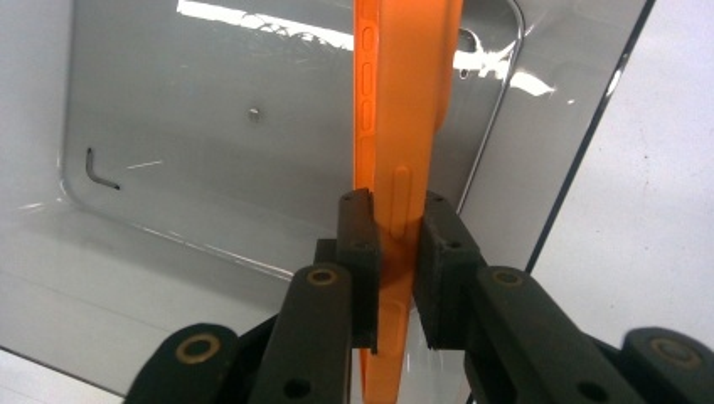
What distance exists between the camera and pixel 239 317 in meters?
0.219

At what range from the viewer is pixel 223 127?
0.630 feet

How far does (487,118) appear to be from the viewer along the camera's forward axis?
17.0cm

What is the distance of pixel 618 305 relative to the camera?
18.1 cm

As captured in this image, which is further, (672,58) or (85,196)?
(85,196)

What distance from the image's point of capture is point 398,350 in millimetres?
100

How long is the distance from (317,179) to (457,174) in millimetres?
70

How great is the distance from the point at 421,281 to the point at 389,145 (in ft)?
0.106

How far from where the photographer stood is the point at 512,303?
0.207ft

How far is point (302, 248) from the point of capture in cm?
20.1

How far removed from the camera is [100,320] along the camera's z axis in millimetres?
238

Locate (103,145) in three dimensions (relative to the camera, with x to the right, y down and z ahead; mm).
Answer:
(-143, -32, 206)

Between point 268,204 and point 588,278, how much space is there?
0.167 meters

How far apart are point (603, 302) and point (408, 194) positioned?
15.9 centimetres

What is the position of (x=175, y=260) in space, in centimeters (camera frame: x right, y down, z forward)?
(-10.8, 3.5, 21.7)

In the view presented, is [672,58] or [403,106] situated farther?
[672,58]

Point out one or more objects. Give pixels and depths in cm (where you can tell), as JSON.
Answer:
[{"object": "flat orange phone case", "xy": [404, 101], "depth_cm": 7.2}, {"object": "small bent metal key", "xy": [93, 177], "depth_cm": 21.2}, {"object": "clear grey plastic bin", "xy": [209, 169]}]

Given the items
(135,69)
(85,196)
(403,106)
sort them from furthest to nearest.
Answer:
(85,196) → (135,69) → (403,106)
